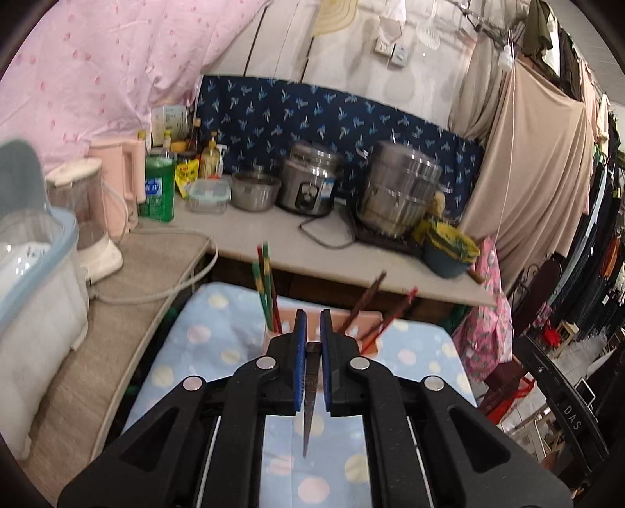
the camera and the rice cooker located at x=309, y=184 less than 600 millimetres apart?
No.
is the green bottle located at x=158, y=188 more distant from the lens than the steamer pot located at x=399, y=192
No.
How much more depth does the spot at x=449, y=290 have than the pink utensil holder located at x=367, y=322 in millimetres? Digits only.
360
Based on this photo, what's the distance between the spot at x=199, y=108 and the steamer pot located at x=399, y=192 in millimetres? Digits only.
978
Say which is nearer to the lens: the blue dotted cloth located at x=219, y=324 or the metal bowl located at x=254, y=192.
blue dotted cloth
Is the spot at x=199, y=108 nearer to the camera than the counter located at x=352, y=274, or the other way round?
counter located at x=352, y=274
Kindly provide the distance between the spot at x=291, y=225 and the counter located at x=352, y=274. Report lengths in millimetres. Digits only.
288
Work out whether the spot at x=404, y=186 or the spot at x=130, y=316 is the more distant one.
spot at x=404, y=186
